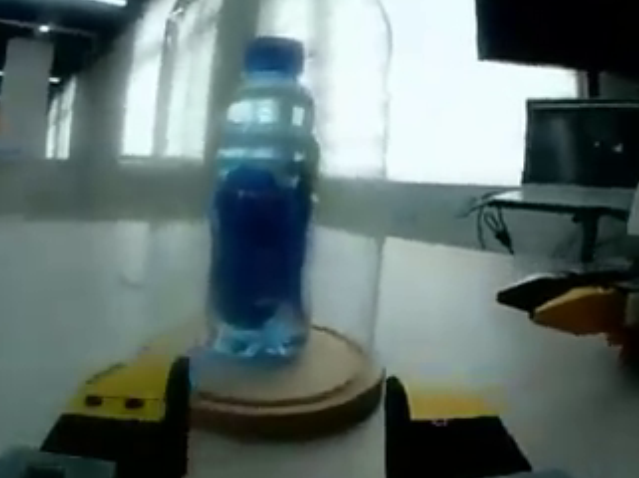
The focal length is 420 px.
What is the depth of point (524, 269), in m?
0.679
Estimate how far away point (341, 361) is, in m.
0.267
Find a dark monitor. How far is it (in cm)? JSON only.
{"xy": [582, 142], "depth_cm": 87.7}
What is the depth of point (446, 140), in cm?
150.1
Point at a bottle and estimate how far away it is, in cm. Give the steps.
Location: (267, 148)
Edges: (213, 195), (314, 201)
Size in pixels = √((314 − 213)² + (201 − 195)²) = 101 px
Physical size ≈ 6.4 cm
Distance = focal length × physical size ÷ size in pixels = 420 × 6.4 ÷ 101 = 26.6 cm
